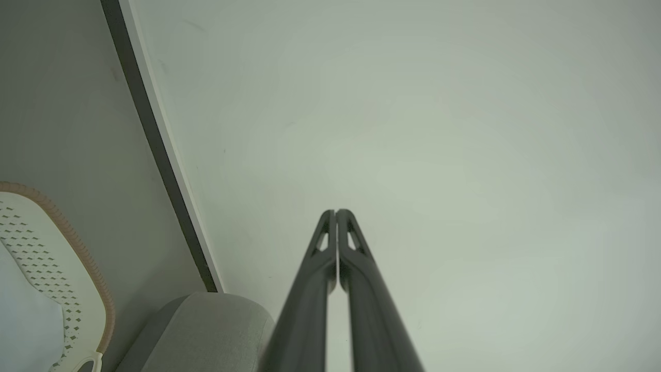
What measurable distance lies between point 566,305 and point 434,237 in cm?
69.1

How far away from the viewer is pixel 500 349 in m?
1.134

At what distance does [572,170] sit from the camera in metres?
0.661

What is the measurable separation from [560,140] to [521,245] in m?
0.354

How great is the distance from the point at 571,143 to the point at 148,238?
3.738ft

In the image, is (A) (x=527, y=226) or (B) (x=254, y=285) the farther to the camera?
(B) (x=254, y=285)

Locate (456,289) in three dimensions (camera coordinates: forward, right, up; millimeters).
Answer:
(924, 465, -346)

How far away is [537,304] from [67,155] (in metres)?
1.487

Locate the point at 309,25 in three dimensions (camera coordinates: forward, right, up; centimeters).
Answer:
(51.6, -4.4, 35.6)

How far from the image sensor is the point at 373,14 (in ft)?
1.649

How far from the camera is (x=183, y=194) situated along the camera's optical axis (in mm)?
733

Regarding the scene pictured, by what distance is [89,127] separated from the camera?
1.616ft

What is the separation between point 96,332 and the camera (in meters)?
0.373

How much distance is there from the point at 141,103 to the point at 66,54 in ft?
0.559

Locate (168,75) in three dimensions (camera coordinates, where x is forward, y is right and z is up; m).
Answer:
(0.575, -0.379, 0.283)

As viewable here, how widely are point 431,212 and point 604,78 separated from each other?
502 millimetres

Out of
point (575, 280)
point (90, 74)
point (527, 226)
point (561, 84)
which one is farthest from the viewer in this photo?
point (575, 280)

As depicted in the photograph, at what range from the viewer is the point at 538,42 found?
0.512 m

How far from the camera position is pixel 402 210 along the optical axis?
0.752 meters

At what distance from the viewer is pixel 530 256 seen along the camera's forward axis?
0.827m

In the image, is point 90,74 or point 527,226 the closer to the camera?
point 90,74

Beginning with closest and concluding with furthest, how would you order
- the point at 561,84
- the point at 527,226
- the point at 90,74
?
the point at 90,74, the point at 561,84, the point at 527,226

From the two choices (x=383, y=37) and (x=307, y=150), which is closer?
(x=383, y=37)
